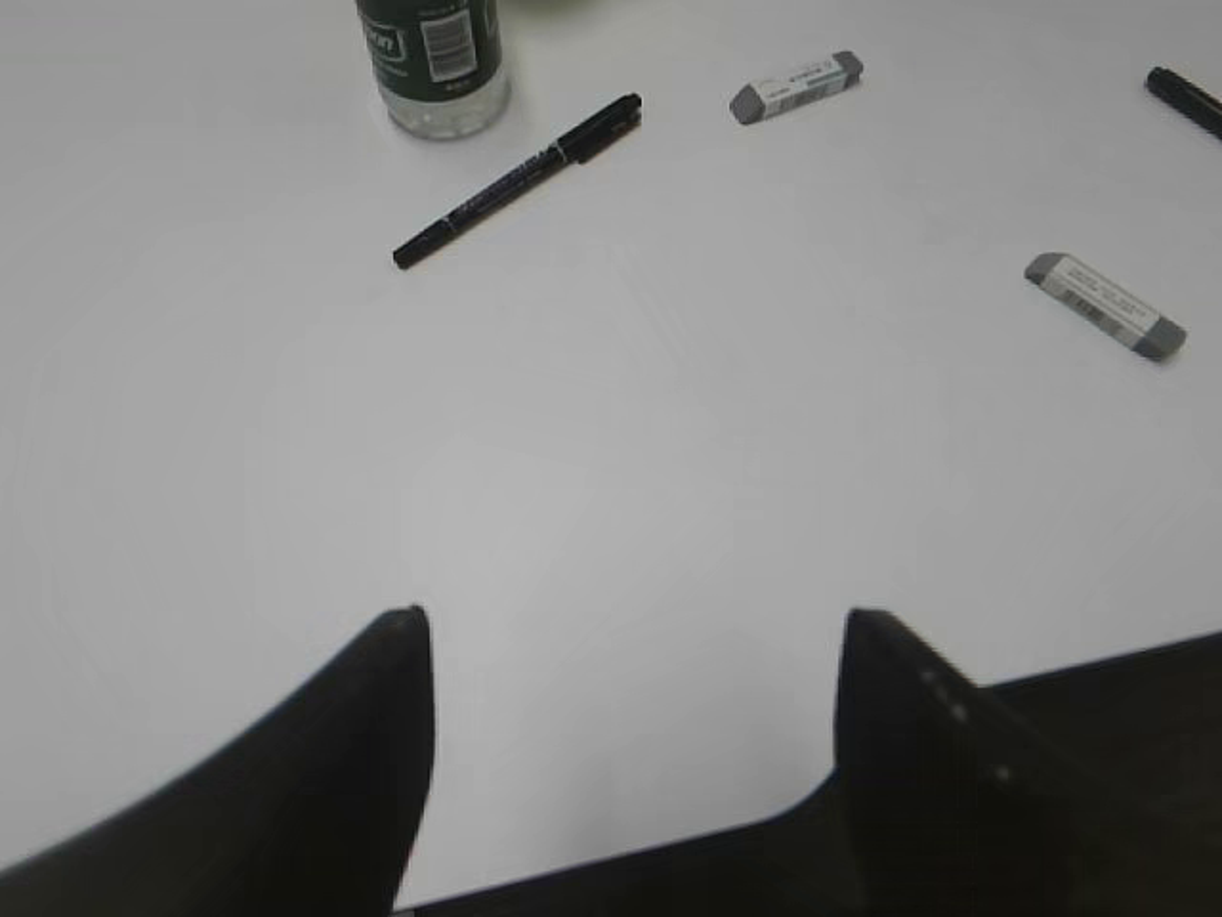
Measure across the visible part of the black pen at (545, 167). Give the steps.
True span ≈ 13.9 cm
Opposite edges: (397, 265), (640, 106)
Span in pixels = sqrt((640 - 397)^2 + (265 - 106)^2) = 290 px
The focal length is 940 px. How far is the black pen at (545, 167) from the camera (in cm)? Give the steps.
Depth = focal length * true span / span in pixels = 940 * 13.9 / 290 = 45.1 cm
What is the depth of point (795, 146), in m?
0.445
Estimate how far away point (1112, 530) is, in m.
0.355
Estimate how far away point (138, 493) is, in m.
0.362
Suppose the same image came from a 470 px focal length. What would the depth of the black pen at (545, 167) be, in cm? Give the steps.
Depth = focal length * true span / span in pixels = 470 * 13.9 / 290 = 22.5 cm
